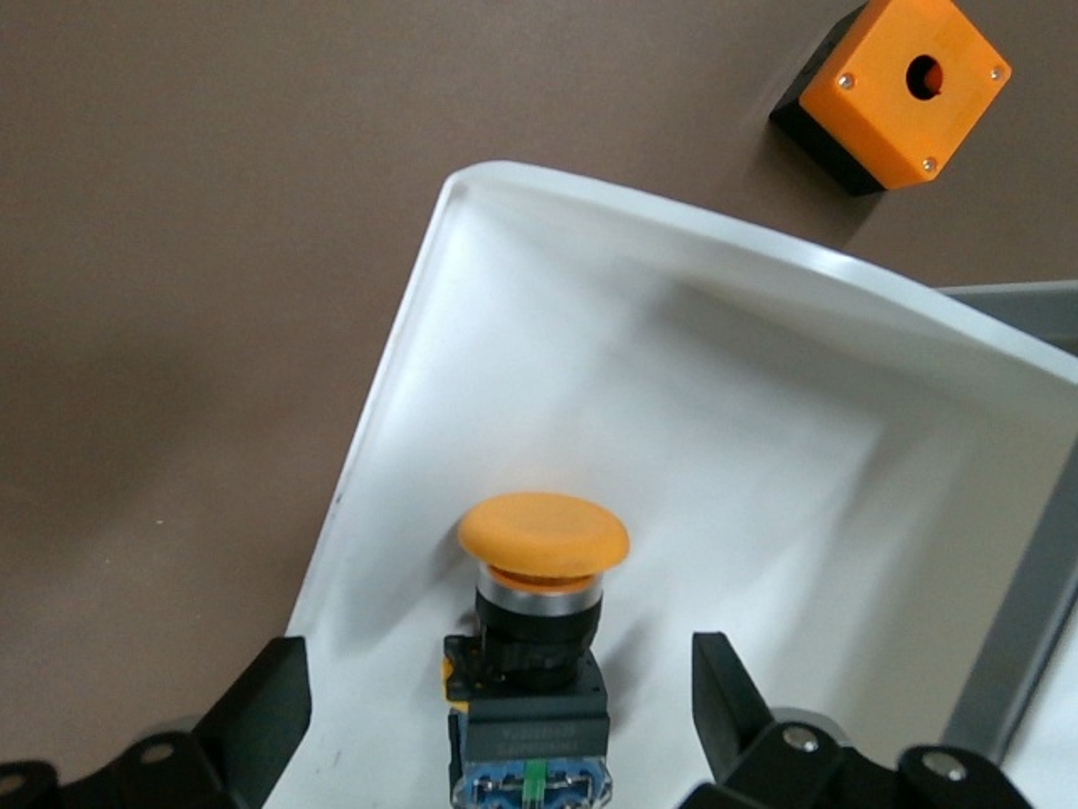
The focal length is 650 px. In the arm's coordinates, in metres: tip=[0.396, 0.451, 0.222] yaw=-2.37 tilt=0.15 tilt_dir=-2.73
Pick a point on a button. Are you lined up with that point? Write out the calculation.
Button: at (539, 632)
Where the gripper would land: (499, 644)
Gap right in the image ≈ 0.008 m
Gap up in the image ≈ 0.010 m
Image right, in the arm's axes = (cos(yaw), sin(yaw)) = (cos(-2.37), sin(-2.37)) = (-0.717, -0.697)
Image up, in the arm's axes = (-sin(yaw), cos(yaw)) = (0.697, -0.717)
Move = gap right * image right + gap up * image up = 0.008 * (-0.717, -0.697) + 0.010 * (0.697, -0.717) = (0.001, -0.013) m
Target = tip + move = (0.396, 0.451) + (0.001, -0.013) = (0.397, 0.438) m
Length of the move = sqrt(0.001^2 + (-0.013)^2) = 0.013 m
Lined up (within 0.02 m)? 0.013 < 0.02, so yes
